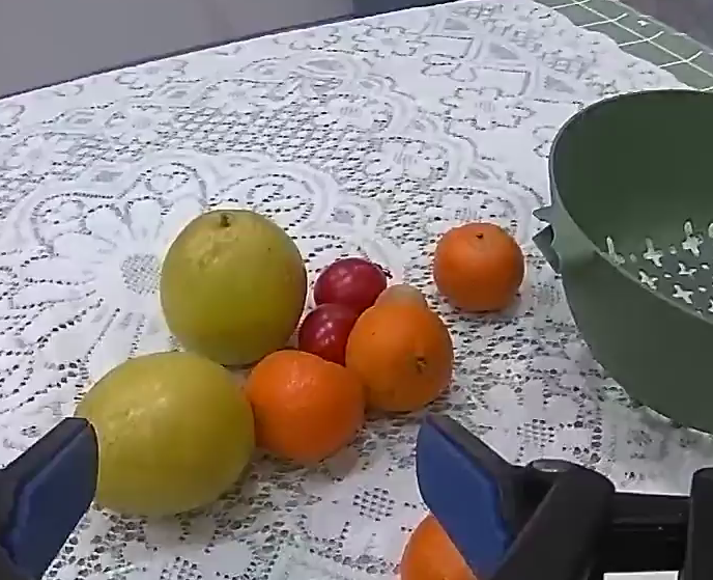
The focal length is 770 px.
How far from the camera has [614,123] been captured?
37.0 centimetres

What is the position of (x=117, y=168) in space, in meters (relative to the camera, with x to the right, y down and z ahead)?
(-0.154, -0.078, 0.482)

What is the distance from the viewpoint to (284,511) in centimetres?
28.6

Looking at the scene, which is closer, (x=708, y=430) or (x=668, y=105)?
(x=708, y=430)

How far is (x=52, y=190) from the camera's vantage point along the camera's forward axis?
1.519 feet

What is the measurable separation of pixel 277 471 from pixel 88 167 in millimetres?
277

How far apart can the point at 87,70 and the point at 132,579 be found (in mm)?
1513

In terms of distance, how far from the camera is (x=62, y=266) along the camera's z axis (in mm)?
402

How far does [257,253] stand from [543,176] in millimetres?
225

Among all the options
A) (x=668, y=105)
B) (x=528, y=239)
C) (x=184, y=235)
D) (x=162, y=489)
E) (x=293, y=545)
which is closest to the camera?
(x=162, y=489)

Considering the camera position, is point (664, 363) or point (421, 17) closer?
point (664, 363)

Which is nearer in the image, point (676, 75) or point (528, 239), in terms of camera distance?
point (528, 239)

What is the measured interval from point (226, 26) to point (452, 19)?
1105 millimetres

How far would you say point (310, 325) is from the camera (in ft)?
1.089

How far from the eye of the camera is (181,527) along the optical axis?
0.279 meters

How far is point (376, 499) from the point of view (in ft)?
0.954

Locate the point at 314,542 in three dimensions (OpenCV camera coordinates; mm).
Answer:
(-14, 93, 276)

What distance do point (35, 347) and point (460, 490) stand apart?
0.288 metres

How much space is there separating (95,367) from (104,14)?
54.45 inches

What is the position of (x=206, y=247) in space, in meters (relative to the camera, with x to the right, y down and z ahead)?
(-0.060, -0.017, 0.307)

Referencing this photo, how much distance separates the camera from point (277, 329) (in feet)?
1.052

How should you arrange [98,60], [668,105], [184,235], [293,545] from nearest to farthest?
[293,545] < [184,235] < [668,105] < [98,60]

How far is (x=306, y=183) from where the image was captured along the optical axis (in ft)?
1.517
